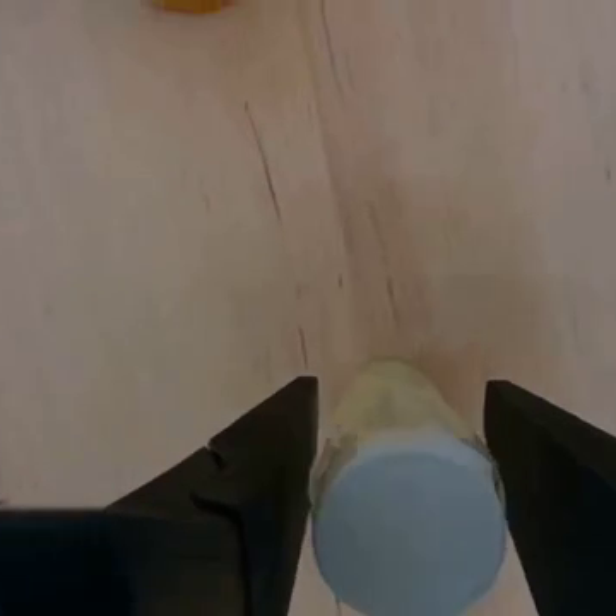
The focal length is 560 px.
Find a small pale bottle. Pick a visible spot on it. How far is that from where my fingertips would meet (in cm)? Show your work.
Where the fingertips would meet: pixel (413, 410), depth ≈ 11.0 cm
Small pale bottle: pixel (406, 488), depth ≈ 6.8 cm
Forward = object depth - fingertip depth = 6.8 - 11.0 = -4.2 cm
Right of the fingertips ≈ -0.5 cm
Down from the fingertips ≈ 0.2 cm
Straight-line distance = sqrt(forward^2 + right^2 + down^2) = sqrt((-4.2)^2 + (-0.5)^2 + 0.2^2) = 4.2 cm
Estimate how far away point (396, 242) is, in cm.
12.7
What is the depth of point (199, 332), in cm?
12.9
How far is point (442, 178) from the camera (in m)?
0.125
